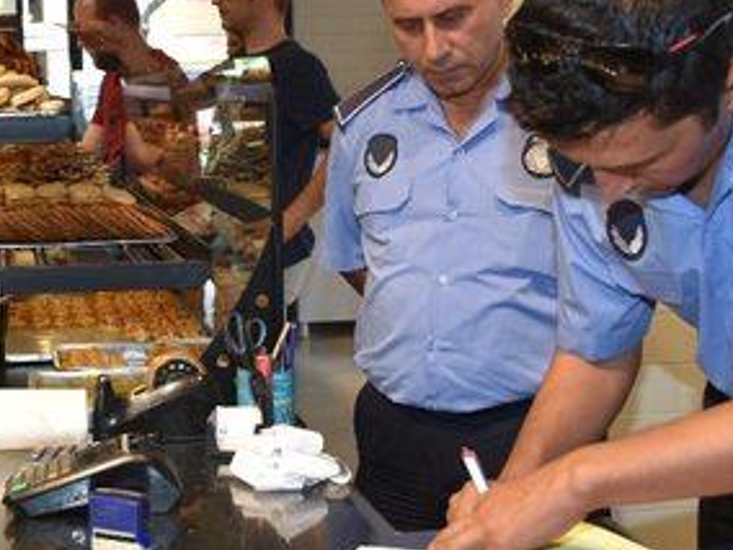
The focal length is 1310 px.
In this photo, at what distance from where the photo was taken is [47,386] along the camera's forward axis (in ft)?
8.67

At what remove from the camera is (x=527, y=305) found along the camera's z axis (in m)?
2.51

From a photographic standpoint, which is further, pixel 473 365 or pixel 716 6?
pixel 473 365

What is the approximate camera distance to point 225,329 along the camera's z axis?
230 centimetres

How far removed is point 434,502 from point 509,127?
74cm

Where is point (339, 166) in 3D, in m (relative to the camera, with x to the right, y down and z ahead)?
(-0.06, -0.23, 2.86)

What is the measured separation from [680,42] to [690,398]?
237 centimetres

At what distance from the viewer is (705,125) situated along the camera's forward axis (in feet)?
5.12

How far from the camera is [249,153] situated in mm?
2364

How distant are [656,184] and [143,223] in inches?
73.8

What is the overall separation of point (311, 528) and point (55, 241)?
5.23 feet

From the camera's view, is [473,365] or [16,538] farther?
[473,365]

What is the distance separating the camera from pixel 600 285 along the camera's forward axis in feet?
6.50

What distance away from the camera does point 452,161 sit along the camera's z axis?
259cm

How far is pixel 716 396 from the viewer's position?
6.90 feet

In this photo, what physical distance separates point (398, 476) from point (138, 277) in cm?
73

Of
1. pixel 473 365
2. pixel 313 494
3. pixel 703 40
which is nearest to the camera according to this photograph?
pixel 703 40

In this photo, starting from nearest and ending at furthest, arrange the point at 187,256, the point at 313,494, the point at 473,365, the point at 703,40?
1. the point at 703,40
2. the point at 313,494
3. the point at 473,365
4. the point at 187,256

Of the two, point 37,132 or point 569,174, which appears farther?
point 37,132

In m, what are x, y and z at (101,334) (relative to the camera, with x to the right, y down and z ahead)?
(-0.63, 0.14, 3.07)

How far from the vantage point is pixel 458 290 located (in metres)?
2.54

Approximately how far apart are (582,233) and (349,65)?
698 cm

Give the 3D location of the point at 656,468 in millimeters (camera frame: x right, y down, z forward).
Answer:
(324, 219, 1519)
